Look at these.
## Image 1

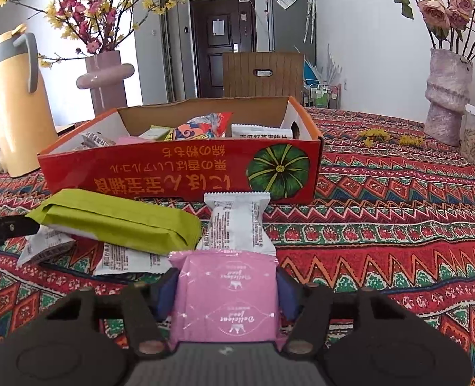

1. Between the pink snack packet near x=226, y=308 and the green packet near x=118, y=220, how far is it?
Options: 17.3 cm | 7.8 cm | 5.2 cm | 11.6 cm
11.6 cm
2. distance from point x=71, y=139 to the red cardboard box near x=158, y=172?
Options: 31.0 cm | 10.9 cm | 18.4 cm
18.4 cm
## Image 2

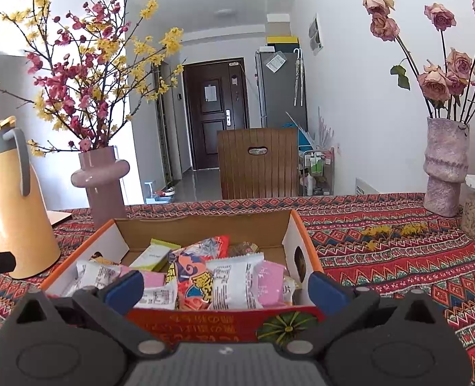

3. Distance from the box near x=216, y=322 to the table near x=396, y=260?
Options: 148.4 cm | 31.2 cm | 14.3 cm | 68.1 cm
31.2 cm
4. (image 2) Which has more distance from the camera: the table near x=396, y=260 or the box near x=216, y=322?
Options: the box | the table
the table
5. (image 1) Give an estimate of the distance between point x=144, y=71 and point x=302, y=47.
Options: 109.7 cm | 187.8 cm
187.8 cm
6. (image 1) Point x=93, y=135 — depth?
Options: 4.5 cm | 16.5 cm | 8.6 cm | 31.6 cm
31.6 cm
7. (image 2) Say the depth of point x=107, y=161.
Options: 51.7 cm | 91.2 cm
51.7 cm
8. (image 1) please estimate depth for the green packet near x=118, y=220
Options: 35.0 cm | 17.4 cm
17.4 cm
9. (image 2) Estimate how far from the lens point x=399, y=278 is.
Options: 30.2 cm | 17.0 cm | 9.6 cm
30.2 cm
